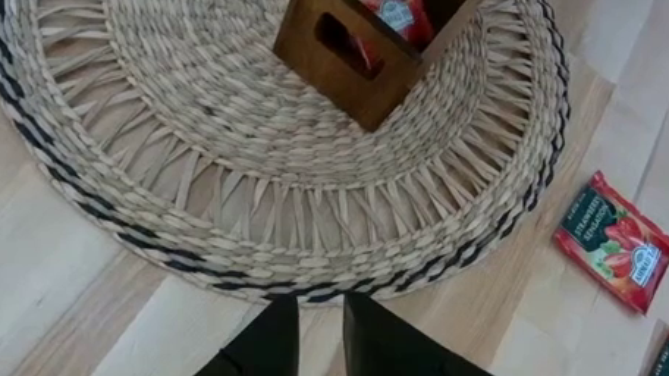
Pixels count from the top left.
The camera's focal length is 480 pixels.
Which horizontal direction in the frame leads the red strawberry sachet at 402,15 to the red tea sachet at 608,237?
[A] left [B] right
[B]
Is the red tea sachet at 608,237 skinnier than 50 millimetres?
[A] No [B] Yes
[A]
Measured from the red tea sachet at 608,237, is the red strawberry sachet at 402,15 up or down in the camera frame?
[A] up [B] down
[A]
